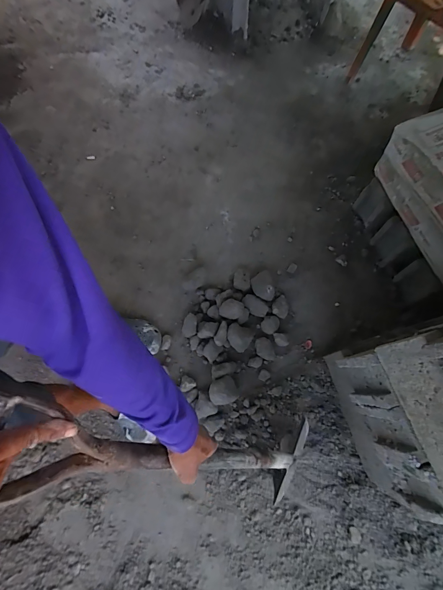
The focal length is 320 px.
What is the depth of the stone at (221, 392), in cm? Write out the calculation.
Edges: (209, 397), (236, 386)
Physical size ≈ 9.5 cm
Size in pixels = √((236 − 209)² + (397 − 386)²) = 29 px
Distance from the camera = focal length × physical size / size in pixels = 320 × 9.5 / 29 = 104.8 cm
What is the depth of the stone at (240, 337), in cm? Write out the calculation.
Edges: (227, 328), (252, 339)
Physical size ≈ 9.6 cm
Size in pixels = √((252 − 227)² + (339 − 328)²) = 27 px
Distance from the camera = focal length × physical size / size in pixels = 320 × 9.6 / 27 = 113.8 cm
